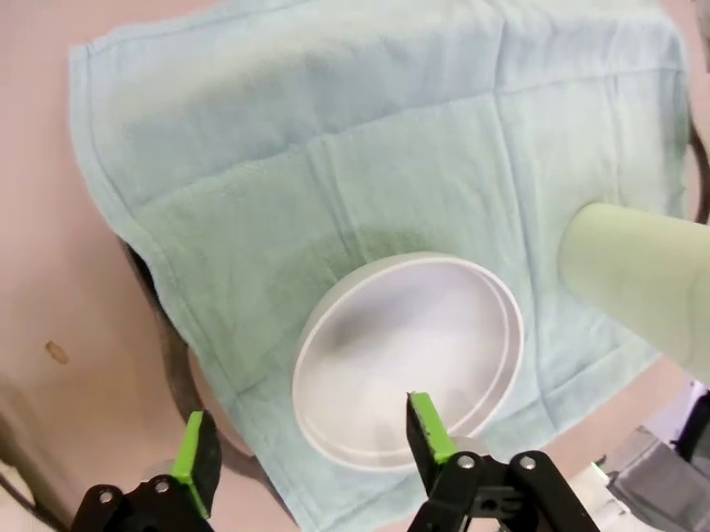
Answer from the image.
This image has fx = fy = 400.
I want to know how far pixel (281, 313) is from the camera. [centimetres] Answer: 20.1 centimetres
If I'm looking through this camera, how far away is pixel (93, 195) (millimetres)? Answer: 142 millimetres
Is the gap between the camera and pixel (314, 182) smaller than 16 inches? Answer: yep
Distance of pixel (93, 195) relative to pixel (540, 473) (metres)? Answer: 0.186 metres
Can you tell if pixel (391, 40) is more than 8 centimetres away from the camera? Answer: yep
